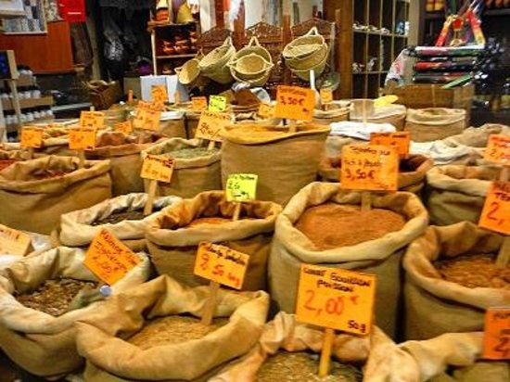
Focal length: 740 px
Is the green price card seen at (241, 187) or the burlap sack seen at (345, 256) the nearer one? the burlap sack
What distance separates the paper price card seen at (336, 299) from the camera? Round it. around 150 centimetres
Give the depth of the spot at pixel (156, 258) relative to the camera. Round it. around 181 centimetres
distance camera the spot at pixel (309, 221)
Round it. around 186 centimetres
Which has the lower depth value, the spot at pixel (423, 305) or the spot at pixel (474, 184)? the spot at pixel (423, 305)
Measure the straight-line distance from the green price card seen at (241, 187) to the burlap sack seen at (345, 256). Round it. around 40 centimetres
